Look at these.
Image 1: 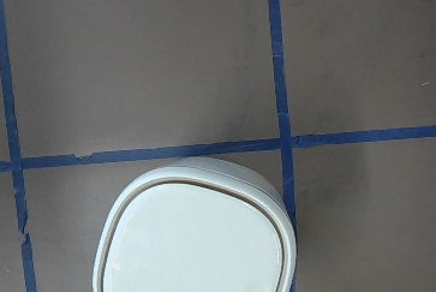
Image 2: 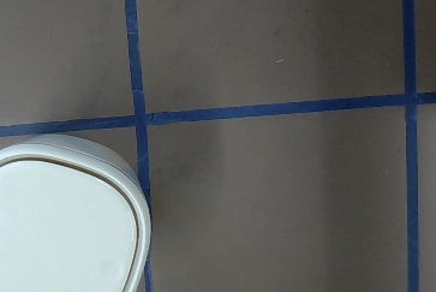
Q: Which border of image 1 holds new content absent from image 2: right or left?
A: Left
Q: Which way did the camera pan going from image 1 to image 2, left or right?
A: Right
